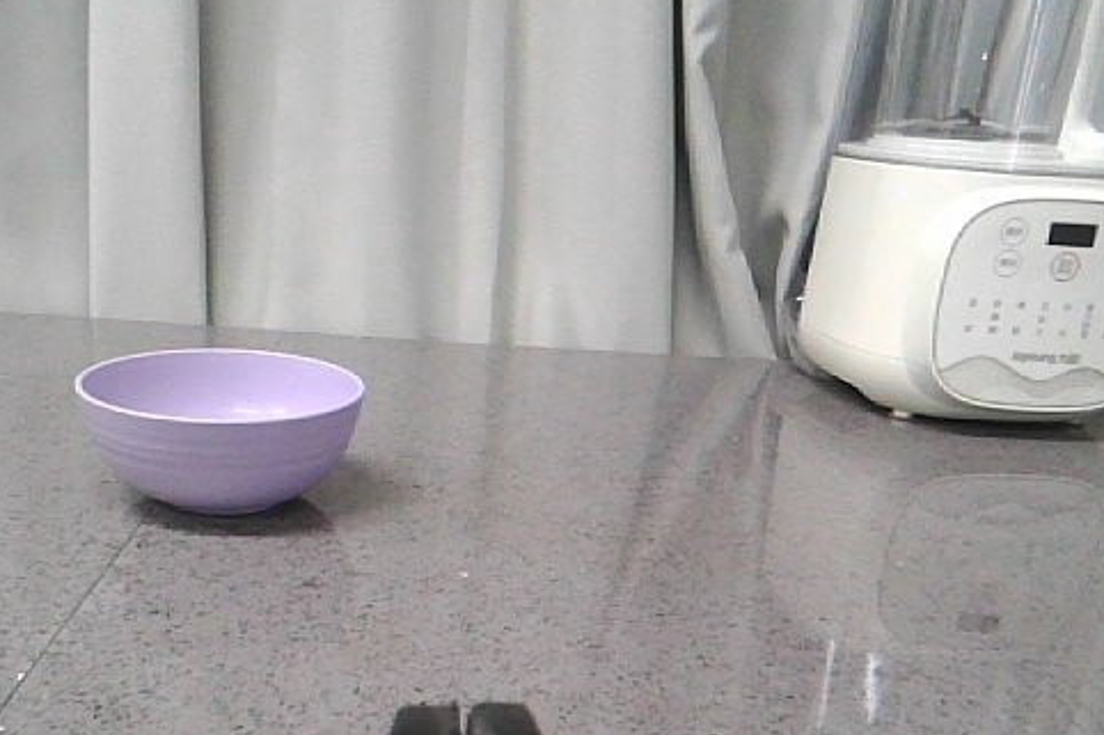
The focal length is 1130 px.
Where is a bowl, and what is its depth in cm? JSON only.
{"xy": [216, 431], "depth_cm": 48.2}
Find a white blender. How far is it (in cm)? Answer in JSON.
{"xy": [995, 241], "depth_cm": 69.7}
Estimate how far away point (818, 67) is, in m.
0.886
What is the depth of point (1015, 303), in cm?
71.0
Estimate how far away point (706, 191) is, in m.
0.896
